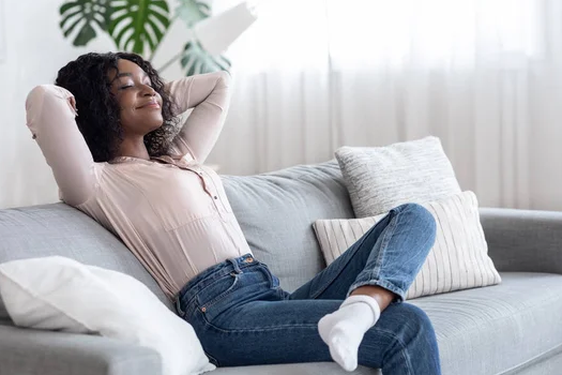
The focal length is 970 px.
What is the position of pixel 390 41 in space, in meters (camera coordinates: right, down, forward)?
(0.47, -0.63, 4.19)

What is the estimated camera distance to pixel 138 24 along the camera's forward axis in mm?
4341

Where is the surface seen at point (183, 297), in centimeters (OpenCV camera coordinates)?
(-22, 24, 215)

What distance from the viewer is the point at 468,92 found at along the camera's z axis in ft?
13.2

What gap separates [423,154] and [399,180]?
0.18 m

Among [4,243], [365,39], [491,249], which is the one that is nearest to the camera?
[4,243]

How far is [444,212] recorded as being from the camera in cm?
283

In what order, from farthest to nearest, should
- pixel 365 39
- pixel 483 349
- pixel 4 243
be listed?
pixel 365 39
pixel 483 349
pixel 4 243

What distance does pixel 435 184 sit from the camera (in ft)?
9.84

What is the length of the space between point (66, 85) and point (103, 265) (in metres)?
0.59

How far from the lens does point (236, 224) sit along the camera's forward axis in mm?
2381

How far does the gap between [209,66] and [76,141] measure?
2.22 m

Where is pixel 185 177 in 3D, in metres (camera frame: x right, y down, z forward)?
(-0.23, -0.02, 2.31)

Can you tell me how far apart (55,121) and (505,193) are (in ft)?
7.61

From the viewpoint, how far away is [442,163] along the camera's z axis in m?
3.09

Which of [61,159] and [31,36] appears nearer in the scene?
[61,159]

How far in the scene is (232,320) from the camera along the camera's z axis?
208 centimetres

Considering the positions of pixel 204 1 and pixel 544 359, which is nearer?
pixel 544 359

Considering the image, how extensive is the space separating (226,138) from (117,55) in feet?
6.99

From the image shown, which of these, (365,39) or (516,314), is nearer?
(516,314)

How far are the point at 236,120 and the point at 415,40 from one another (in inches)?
38.3

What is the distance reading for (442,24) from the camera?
13.4 ft

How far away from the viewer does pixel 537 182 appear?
3.92 meters
